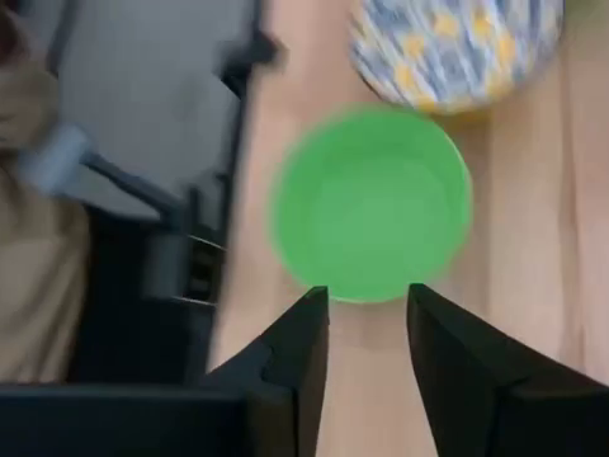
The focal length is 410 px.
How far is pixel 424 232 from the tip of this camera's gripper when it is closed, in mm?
149

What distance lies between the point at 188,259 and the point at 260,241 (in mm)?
52

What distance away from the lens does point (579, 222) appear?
0.727 feet

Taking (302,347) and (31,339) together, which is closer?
(302,347)

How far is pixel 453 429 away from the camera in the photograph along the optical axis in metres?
0.073

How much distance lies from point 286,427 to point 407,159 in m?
0.231

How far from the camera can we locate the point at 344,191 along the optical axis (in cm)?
27.7

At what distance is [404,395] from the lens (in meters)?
0.235

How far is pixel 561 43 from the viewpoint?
0.828 feet

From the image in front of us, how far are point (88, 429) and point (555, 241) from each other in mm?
248

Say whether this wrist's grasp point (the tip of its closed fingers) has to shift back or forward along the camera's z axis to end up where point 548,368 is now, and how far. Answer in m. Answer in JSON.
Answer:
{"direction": "back", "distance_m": 0.048}

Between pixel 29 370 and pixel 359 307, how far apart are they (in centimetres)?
35.1

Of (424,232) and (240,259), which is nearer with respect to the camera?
(424,232)

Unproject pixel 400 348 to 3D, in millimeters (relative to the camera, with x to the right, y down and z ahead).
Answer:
(58, 72, 243)

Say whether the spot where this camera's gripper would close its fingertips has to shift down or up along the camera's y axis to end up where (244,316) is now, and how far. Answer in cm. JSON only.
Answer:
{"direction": "down", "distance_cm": 4.2}

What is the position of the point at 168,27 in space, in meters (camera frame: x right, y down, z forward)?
(-0.569, -0.842, 1.740)

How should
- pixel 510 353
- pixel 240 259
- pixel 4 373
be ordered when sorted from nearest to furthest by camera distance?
pixel 510 353, pixel 240 259, pixel 4 373

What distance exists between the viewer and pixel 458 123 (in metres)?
0.264

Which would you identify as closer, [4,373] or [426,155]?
[426,155]

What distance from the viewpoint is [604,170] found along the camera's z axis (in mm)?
224

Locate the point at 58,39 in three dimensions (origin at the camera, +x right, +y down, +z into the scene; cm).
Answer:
(-117.0, -90.0, 200.3)

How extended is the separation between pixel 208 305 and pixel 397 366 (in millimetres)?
141

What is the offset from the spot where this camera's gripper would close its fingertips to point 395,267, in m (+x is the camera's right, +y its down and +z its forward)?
(0.039, 0.003, 0.136)

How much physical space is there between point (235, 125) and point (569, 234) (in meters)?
0.252

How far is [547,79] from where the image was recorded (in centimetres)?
25.0

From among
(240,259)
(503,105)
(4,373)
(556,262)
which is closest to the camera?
(556,262)

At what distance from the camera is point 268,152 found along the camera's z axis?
1.043ft
